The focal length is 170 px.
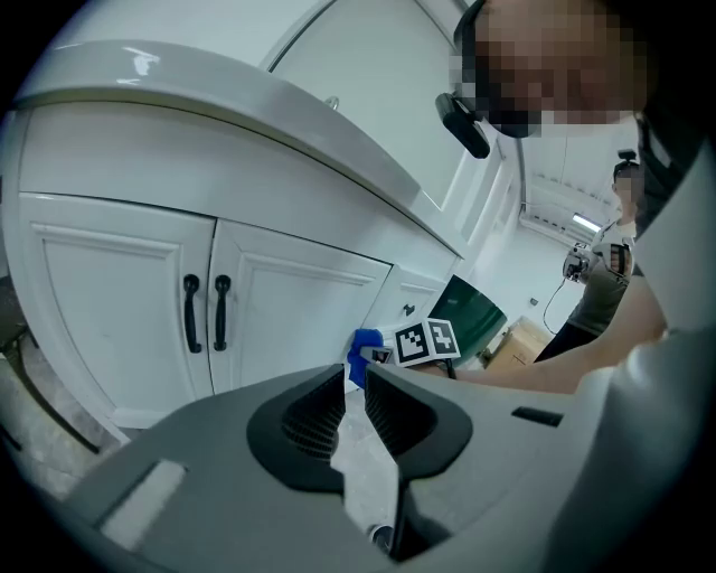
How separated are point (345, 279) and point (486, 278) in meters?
3.659

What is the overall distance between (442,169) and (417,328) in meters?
1.588

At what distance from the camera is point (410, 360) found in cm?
23.6

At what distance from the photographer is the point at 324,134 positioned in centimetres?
14.1

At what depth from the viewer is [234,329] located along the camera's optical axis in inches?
8.36

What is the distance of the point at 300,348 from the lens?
1.022ft

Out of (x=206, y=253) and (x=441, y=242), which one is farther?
(x=441, y=242)

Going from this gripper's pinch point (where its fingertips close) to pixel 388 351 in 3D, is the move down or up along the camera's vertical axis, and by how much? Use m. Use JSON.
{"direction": "down", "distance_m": 0.074}

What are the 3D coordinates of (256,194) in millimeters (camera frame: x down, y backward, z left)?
(-96, -156, 108)

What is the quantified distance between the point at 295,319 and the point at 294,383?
206 millimetres

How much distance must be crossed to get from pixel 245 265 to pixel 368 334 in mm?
278

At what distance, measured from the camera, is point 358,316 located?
0.366 meters

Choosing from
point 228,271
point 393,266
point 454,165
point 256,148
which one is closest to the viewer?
point 256,148

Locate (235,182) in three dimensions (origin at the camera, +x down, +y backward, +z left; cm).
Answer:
(-10.4, -13.8, 12.5)

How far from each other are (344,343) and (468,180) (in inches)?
80.06

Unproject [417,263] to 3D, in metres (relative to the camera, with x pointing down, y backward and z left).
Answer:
(-0.046, -0.392, -0.148)

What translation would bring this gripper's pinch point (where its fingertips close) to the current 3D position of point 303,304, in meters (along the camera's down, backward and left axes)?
(-0.017, -0.156, 0.093)

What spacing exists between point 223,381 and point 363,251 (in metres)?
0.348

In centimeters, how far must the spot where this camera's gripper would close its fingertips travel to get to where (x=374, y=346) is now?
25.9

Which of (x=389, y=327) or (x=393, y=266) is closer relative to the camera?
(x=393, y=266)

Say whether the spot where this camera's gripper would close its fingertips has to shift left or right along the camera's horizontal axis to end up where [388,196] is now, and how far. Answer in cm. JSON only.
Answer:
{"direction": "right", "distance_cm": 3.9}

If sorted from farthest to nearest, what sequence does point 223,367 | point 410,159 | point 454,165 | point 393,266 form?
point 454,165 > point 410,159 > point 393,266 > point 223,367

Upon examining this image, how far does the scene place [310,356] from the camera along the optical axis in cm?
34.0

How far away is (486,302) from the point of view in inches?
24.34

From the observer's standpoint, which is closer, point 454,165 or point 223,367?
point 223,367

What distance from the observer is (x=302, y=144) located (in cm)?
14.0

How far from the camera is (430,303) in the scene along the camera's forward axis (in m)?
0.570
